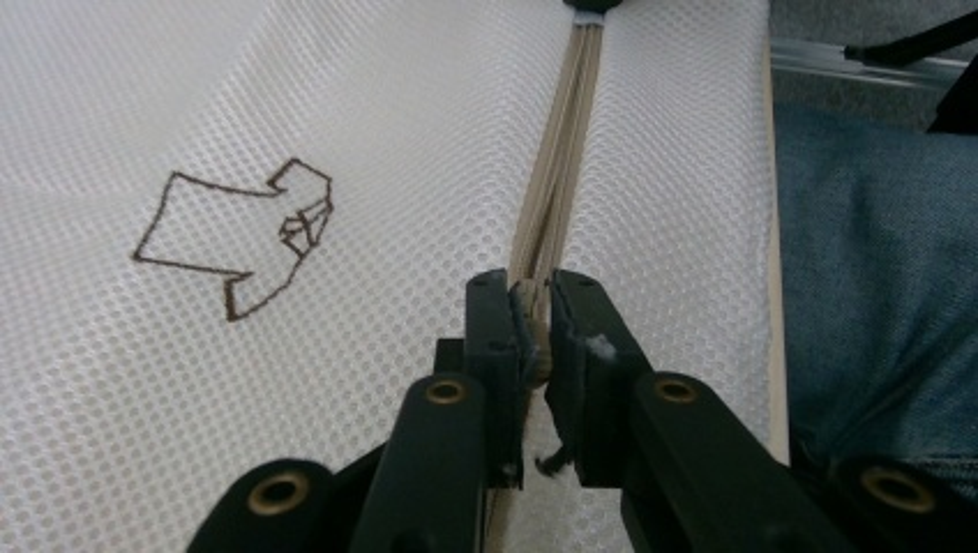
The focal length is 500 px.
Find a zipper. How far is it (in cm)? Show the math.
Position in the image: (547, 201)
Opposite edges: (525, 192), (571, 199)
Apparent size = sqrt((571 - 525)**2 + (199 - 192)**2) = 47 px
Physical size ~ 1.5 cm
Distance from the camera = focal length * physical size / apparent size = 500 * 1.5 / 47 = 16.0 cm
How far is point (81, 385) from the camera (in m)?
0.14
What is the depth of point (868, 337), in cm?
22.1
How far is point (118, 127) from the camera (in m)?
0.18
